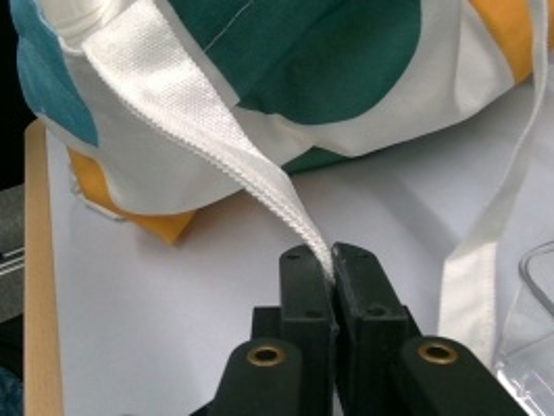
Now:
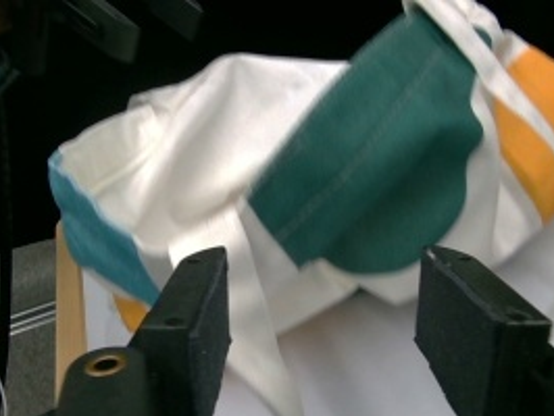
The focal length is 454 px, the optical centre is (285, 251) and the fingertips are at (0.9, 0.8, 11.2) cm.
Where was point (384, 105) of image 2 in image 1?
out of view
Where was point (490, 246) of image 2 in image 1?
[452, 98]
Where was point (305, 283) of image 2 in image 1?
[254, 126]
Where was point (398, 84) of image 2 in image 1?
out of view
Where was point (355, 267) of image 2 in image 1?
[308, 119]
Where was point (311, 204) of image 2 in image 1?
[238, 9]
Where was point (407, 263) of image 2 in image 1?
[362, 110]
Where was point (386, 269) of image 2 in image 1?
[341, 118]
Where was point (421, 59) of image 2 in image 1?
out of view
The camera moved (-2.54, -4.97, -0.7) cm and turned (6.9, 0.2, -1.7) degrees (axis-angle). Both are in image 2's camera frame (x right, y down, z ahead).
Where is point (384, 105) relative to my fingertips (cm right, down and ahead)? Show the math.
Same point in image 1: out of view, so can't triangulate
Depth: about 18.7 cm
Right of the camera = (x - centre x) * depth / focal length = (384 - 285) * 18.7 / 454 = 4.1 cm
Down from the camera = (y - centre y) * depth / focal length = (105 - 251) * 18.7 / 454 = -6.0 cm
From the fingertips = (right, down, depth) - fingertips = (4.1, -6.0, 18.7) - (0.9, 0.8, 11.2) = (3.2, -6.8, 7.5) cm
Between the fingers? no
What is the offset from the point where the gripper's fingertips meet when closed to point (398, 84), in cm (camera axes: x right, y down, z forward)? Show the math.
Same point in image 1: out of view, so can't triangulate
Depth: about 19.0 cm
Right of the camera = (x - centre x) * depth / focal length = (398 - 285) * 19.0 / 454 = 4.7 cm
Down from the camera = (y - centre y) * depth / focal length = (84 - 251) * 19.0 / 454 = -7.0 cm
From the fingertips = (right, down, depth) - fingertips = (4.7, -7.0, 19.0) - (0.9, 0.8, 11.2) = (3.8, -7.8, 7.8) cm
Between the fingers? no
